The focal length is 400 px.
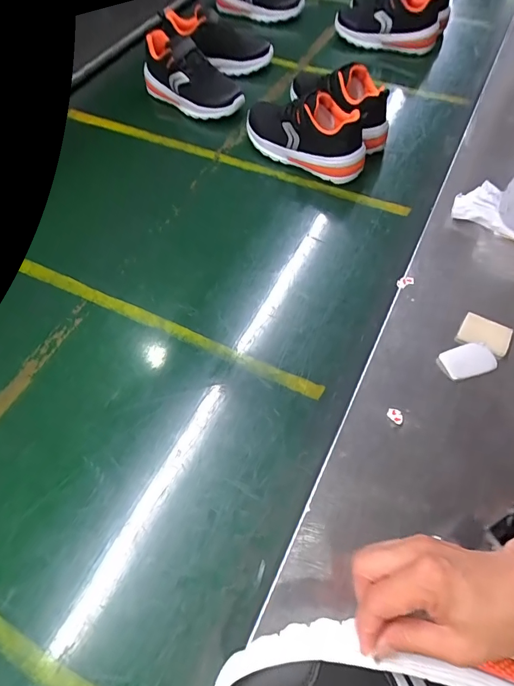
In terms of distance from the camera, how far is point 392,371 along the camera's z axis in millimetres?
462

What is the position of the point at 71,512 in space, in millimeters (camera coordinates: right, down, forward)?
(-192, 176, 418)

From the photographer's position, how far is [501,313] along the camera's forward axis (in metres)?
0.499

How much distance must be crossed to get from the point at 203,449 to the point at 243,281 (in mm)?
242

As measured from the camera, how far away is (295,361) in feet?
1.653

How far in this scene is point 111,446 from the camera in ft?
1.492

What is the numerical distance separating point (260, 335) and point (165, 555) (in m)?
0.273

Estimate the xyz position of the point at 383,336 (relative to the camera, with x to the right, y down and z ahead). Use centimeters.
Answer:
(15.1, -0.8, 48.1)

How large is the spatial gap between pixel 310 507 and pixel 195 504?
12.0 cm

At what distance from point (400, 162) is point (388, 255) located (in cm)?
21.8

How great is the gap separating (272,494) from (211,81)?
2.336ft

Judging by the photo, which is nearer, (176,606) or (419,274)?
(176,606)

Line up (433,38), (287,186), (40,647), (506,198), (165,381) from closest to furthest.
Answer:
(40,647)
(165,381)
(506,198)
(287,186)
(433,38)

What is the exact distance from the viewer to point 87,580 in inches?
15.25

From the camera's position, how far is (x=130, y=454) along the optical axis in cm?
45.0

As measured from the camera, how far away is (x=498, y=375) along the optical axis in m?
0.456

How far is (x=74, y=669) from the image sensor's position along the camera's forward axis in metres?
0.352

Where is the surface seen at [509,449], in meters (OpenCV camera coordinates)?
(0.260, 0.109, 0.415)

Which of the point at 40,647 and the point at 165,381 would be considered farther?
the point at 165,381

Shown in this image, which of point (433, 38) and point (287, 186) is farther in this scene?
point (433, 38)

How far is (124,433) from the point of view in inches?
18.22

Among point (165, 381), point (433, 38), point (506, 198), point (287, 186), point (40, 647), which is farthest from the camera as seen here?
point (433, 38)

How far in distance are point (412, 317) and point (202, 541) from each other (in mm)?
347
